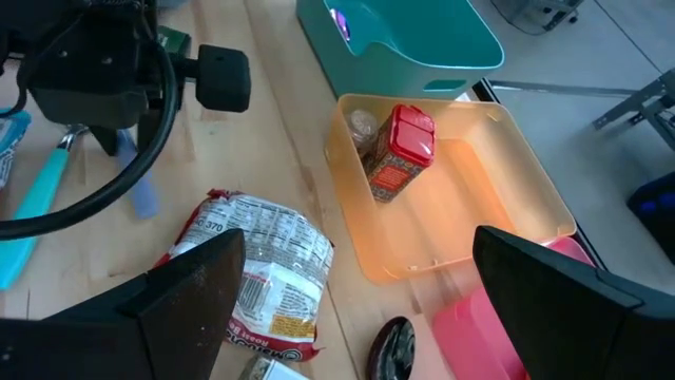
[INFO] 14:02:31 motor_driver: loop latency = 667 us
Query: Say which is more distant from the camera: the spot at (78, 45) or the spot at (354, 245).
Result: spot at (354, 245)
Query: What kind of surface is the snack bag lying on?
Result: It is lying on a light wooden tabletop.
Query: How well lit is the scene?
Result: Brightly and clearly lit
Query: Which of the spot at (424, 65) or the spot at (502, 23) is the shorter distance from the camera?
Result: spot at (424, 65)
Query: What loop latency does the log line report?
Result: The reported loop latency is 667 us.
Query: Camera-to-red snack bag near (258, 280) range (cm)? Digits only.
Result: 25.0
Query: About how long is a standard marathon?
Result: About 42.2 kilometres
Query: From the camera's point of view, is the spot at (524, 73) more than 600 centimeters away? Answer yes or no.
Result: No.
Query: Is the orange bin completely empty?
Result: No, there are items inside it, including a container with a red lid.
